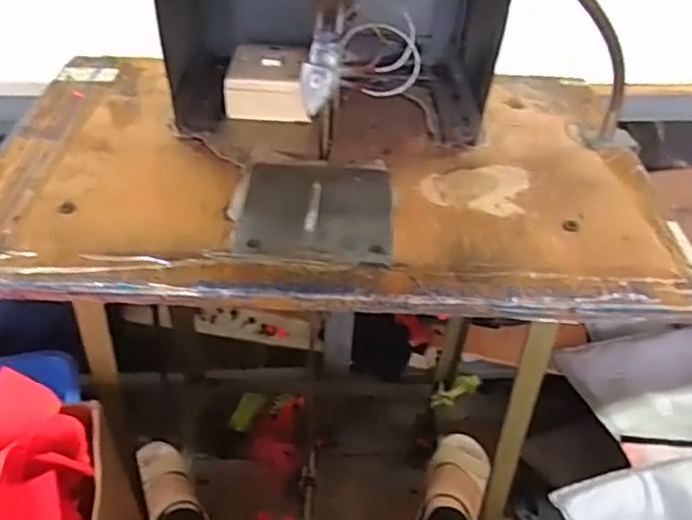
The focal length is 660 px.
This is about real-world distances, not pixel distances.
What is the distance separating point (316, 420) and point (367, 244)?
0.776 metres

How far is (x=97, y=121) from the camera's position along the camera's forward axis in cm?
66.1

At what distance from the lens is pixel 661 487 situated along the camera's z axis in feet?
2.733

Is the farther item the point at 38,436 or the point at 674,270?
the point at 38,436

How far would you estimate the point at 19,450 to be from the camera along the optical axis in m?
0.557

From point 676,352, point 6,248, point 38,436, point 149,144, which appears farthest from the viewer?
point 676,352

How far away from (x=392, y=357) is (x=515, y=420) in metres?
0.537

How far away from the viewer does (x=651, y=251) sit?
53.2 centimetres

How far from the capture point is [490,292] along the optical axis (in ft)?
1.607

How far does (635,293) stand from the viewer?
1.625 ft

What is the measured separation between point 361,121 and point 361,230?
0.589 ft

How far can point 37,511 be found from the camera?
0.550m

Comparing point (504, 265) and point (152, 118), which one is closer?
point (504, 265)

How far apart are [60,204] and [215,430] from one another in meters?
0.785

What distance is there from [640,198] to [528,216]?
0.111 m

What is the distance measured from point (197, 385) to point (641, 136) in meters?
0.854

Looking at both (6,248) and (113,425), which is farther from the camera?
(113,425)

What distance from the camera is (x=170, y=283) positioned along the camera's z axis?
488mm

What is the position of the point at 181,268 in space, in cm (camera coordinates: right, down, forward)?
(-12.5, 0.6, 49.9)

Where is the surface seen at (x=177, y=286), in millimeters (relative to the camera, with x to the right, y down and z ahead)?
(-125, 19, 486)

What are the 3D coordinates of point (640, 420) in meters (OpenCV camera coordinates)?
(0.466, 0.253, 1.035)

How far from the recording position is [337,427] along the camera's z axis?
4.030 feet

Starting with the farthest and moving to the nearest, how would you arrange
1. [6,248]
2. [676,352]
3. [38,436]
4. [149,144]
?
[676,352]
[149,144]
[38,436]
[6,248]
